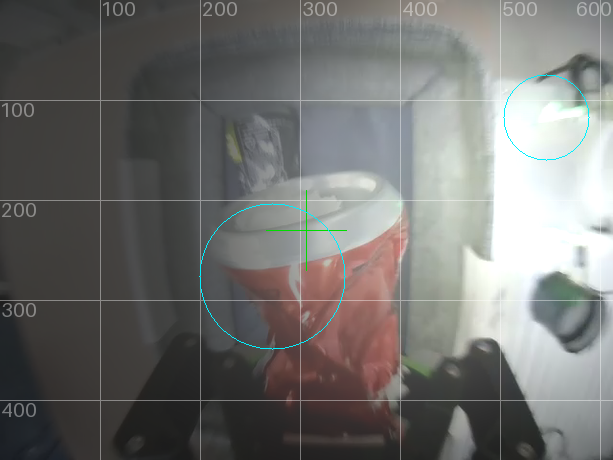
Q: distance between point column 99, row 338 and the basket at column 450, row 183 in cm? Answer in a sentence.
The segment joining point column 99, row 338 and the basket at column 450, row 183 has a length of 40.9 centimeters.

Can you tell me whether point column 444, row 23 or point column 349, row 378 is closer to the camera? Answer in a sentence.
Checking point column 444, row 23 against point column 349, row 378, the one with less depth is point column 349, row 378.

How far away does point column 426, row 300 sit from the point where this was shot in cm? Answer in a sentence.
The depth of point column 426, row 300 is 27.1 centimeters.

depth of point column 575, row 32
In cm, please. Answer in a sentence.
Relative to the camera, point column 575, row 32 sits at a depth of 36.3 centimeters.

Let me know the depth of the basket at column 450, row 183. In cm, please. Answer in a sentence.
The basket at column 450, row 183 lies at roughly 24.0 centimeters from the camera.

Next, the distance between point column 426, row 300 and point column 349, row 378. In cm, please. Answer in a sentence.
The 3D distance between point column 426, row 300 and point column 349, row 378 comes to 20.6 centimeters.

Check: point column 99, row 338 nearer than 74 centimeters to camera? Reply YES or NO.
YES

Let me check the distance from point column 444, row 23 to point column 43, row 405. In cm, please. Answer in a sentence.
The real-world distance between point column 444, row 23 and point column 43, row 405 is approximately 75.3 centimeters.

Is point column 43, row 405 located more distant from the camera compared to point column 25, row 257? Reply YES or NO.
YES

